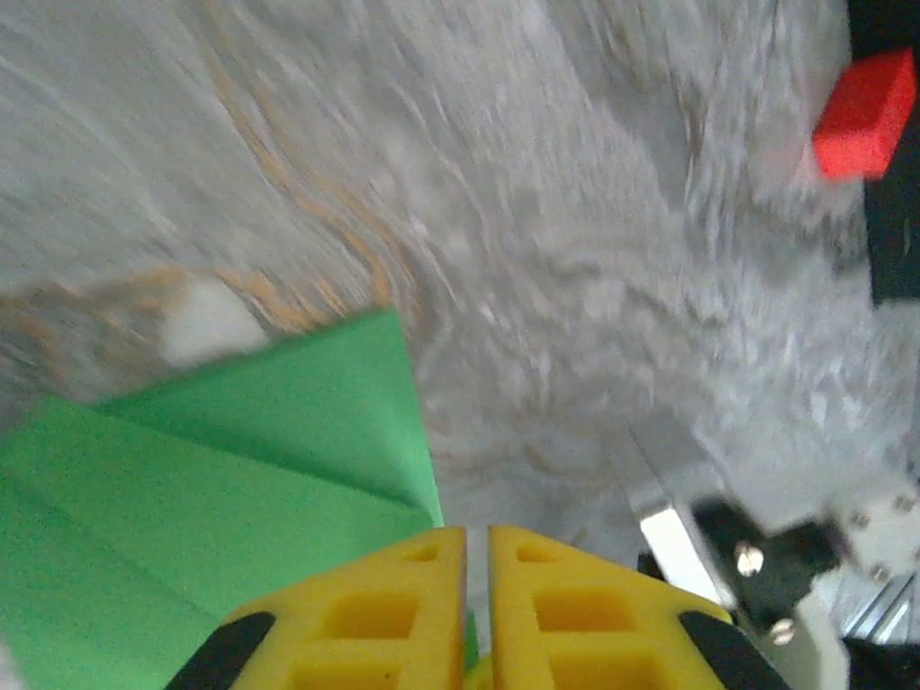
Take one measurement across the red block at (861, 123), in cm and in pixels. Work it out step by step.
True size ≈ 7.1 cm
Endpoints: (838, 179), (892, 52)
Size in the image = √((892 − 838)² + (179 − 52)²) = 138 px
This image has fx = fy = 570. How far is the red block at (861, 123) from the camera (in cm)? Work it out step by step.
Depth = focal length × true size ÷ size in the image = 570 × 7.1 ÷ 138 = 29.3 cm
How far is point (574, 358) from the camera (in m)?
0.20
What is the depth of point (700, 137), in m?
0.23
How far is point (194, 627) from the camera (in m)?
0.12
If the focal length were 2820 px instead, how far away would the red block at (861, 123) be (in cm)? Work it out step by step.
Depth = focal length × true size ÷ size in the image = 2820 × 7.1 ÷ 138 = 145.1 cm
